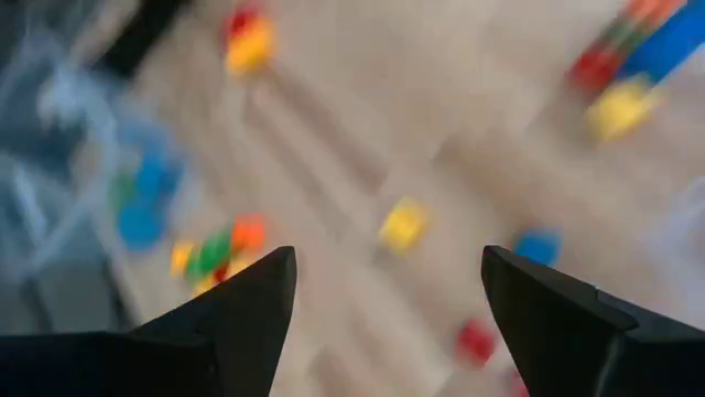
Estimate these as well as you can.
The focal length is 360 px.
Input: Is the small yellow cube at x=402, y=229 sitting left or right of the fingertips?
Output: right
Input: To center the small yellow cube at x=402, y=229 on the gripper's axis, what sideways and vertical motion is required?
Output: right: 35 mm / down: 107 mm
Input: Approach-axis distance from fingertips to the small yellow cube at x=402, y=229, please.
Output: roughly 246 mm
